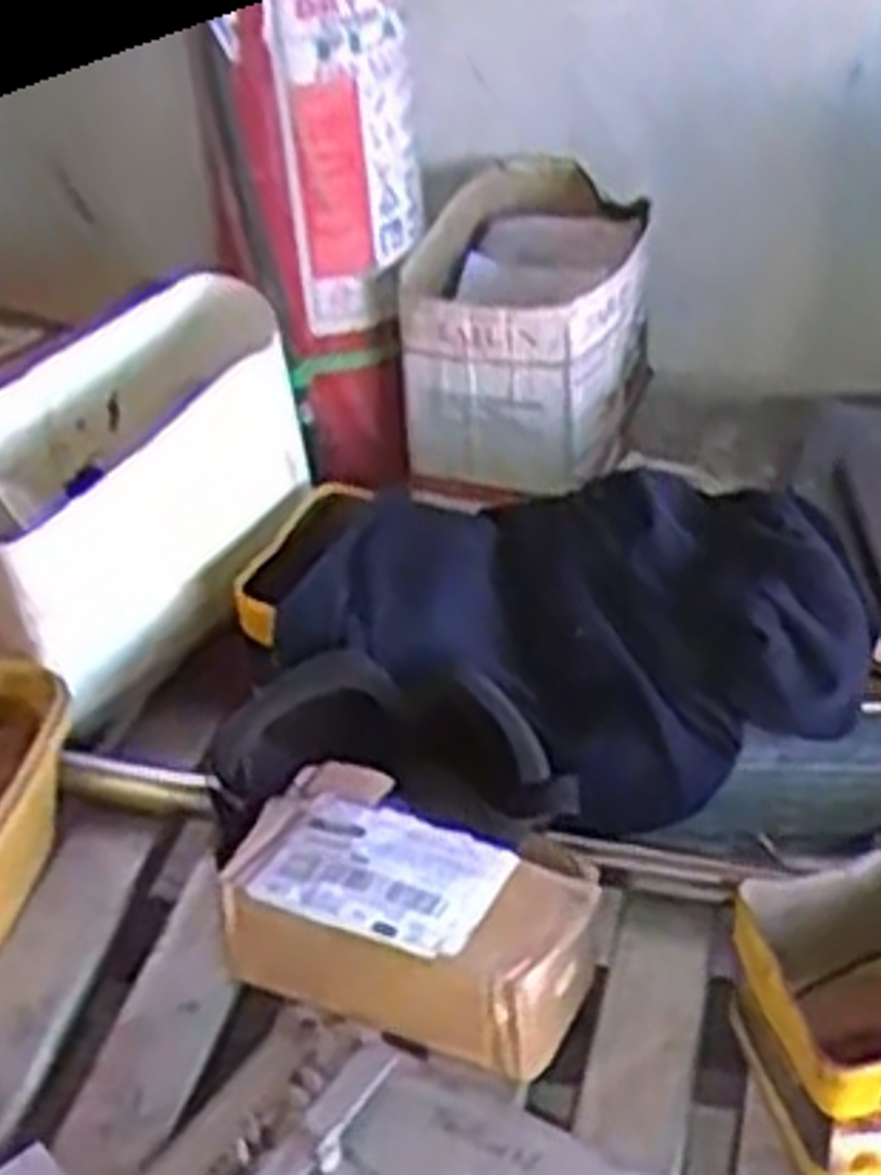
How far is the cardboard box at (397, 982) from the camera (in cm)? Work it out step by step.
Endpoints: (235, 850), (591, 980)
True span ≈ 17.9 cm
Apparent span = √((591 − 235)² + (980 − 850)²) = 379 px
Focal length ≈ 1680 px
Depth = focal length × true span / apparent span = 1680 × 17.9 / 379 = 79.3 cm
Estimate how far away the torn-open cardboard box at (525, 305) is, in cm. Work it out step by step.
Endpoints: (523, 156), (523, 496)
True span ≈ 21.9 cm
Apparent span = 496 − 156 = 340 px
Depth = focal length × true span / apparent span = 1680 × 21.9 / 340 = 108.2 cm
